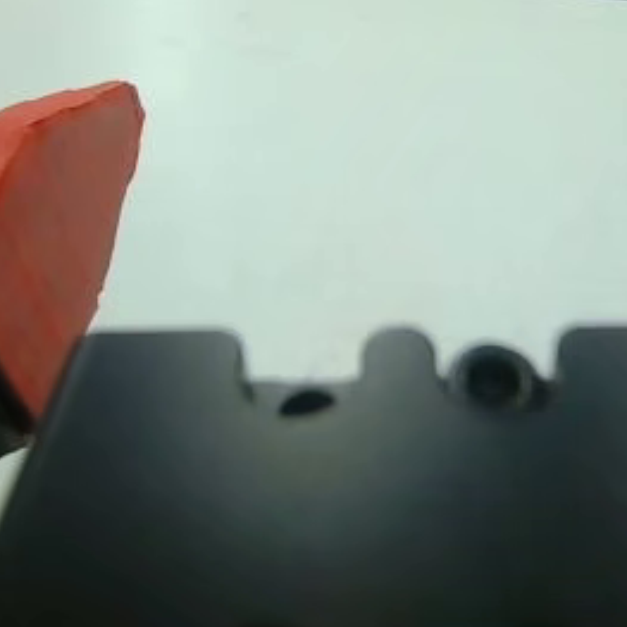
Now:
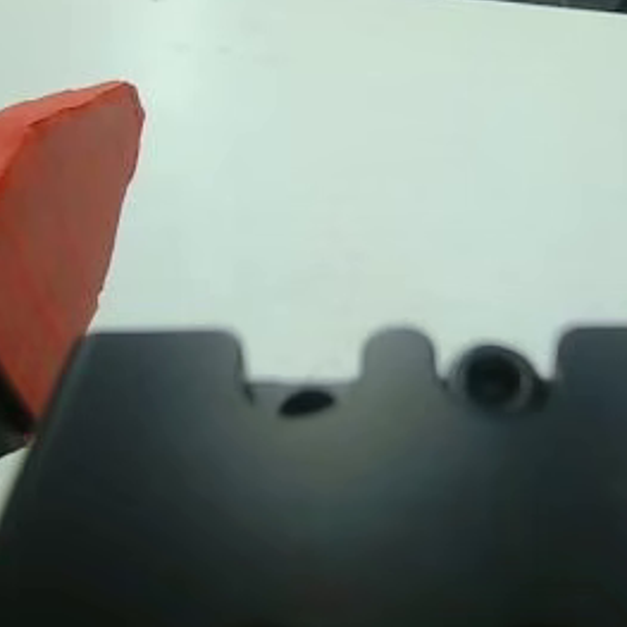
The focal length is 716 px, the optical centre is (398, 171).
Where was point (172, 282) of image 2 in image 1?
[171, 281]
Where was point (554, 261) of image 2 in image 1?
[554, 251]
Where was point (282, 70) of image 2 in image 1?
[276, 63]
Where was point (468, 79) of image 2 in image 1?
[464, 69]
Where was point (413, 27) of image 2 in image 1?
[407, 17]
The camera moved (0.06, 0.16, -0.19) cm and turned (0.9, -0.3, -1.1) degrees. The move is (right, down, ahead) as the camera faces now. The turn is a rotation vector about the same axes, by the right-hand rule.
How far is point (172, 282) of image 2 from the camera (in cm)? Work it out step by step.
Match in image 1: (171, 281)
Lens distortion: small
Without the rotation = (171, 281) rotated by (-0.9, 0.3, 1.1) degrees = (172, 288)
Parallax in y = 288 - 282 = 6 px, too small to triangulate
Depth ~ 24.9 cm
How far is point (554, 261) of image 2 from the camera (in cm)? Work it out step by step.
Match in image 1: (554, 251)
Lens distortion: small
Without the rotation = (554, 251) rotated by (-0.9, 0.3, 1.1) degrees = (557, 266)
Parallax in y = 266 - 261 = 5 px, too small to triangulate
Depth ~ 28.8 cm
